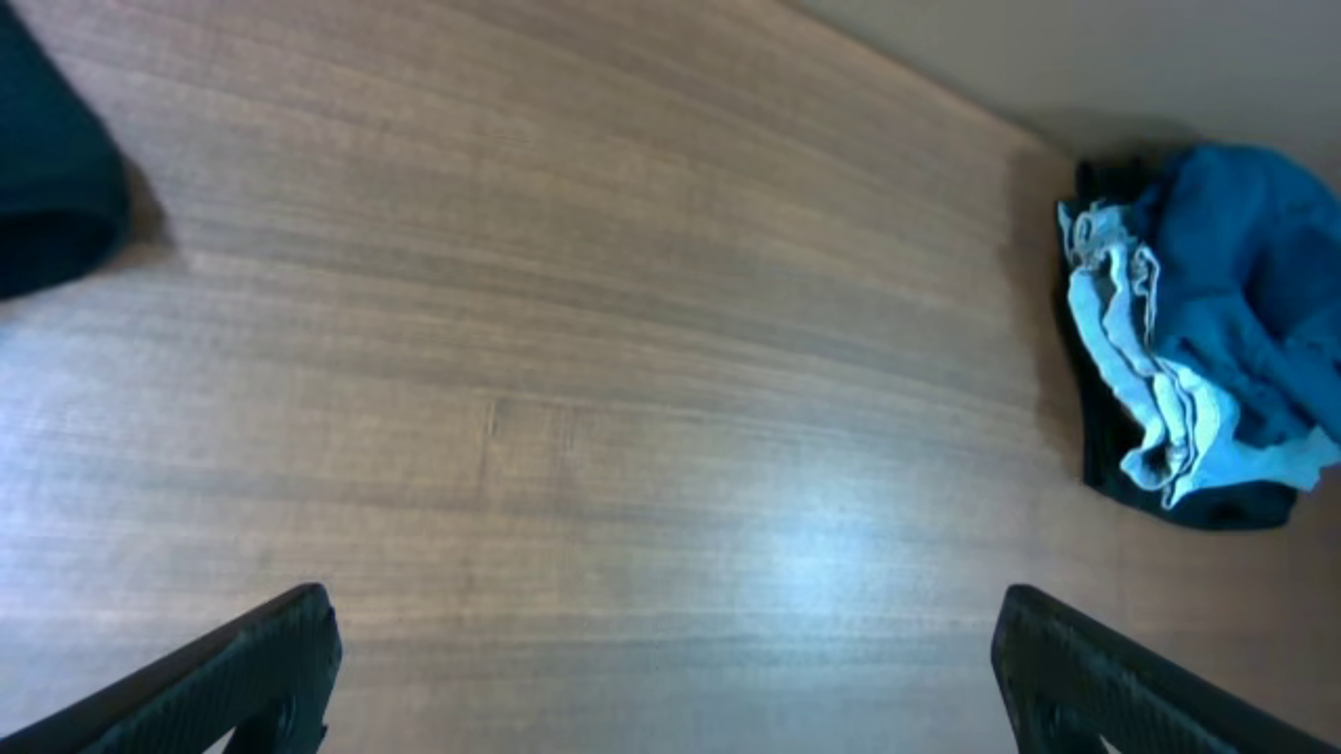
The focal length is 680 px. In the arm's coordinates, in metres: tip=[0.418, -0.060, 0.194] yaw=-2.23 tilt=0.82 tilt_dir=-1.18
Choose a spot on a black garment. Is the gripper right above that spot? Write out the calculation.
Black garment: pixel (63, 174)
Spot straight below the gripper: (427, 564)
Offset right in the image ≈ -0.129 m
Offset up in the image ≈ 0.124 m
Image right, in the arm's axes = (cos(yaw), sin(yaw)) = (cos(-2.23), sin(-2.23)) = (-0.612, -0.790)
Image up, in the arm's axes = (-sin(yaw), cos(yaw)) = (0.790, -0.612)
Move = offset right × image right + offset up × image up = -0.129 × (-0.612, -0.790) + 0.124 × (0.790, -0.612) = (0.177, 0.026) m
Goal = tip + move = (0.418, -0.060) + (0.177, 0.026) = (0.595, -0.034) m
Length of the move = √(0.177² + 0.026²) = 0.179 m
Lined up (within 0.02 m)? 0.179 ≥ 0.02, so no
